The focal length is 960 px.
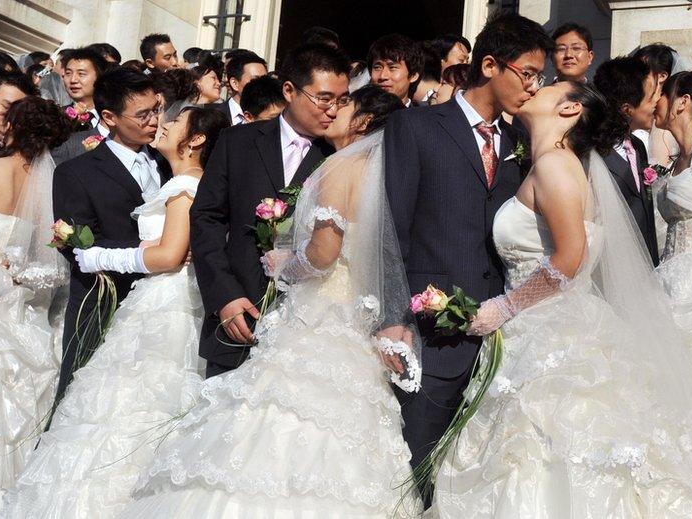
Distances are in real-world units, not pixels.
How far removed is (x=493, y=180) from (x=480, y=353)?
26.9 inches

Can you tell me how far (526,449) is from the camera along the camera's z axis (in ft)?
10.5

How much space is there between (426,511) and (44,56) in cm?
691

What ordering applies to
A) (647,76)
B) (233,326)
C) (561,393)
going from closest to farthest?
(561,393)
(233,326)
(647,76)

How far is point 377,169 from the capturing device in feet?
12.0

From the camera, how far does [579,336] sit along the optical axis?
3358 mm

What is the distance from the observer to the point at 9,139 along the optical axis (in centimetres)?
536

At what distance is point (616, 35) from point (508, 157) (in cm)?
332

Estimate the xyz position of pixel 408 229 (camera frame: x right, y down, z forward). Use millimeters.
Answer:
(239, -115, 3640)

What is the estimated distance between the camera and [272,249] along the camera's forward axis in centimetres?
412

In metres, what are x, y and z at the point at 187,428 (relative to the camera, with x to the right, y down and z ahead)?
(-0.60, 0.64, 3.67)

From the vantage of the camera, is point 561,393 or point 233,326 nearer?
point 561,393

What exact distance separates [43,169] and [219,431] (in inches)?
99.2

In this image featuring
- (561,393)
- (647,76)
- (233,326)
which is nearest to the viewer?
(561,393)

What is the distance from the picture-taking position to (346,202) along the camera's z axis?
11.9 feet

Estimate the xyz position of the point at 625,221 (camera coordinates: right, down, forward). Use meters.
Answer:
(1.06, -0.14, 3.59)

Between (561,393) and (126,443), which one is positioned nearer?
(561,393)

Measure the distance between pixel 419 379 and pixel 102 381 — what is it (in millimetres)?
1694

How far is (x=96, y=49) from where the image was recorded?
299 inches

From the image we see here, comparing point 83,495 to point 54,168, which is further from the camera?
point 54,168

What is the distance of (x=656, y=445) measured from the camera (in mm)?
3204

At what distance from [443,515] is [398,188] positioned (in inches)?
47.3

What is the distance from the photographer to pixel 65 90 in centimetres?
785
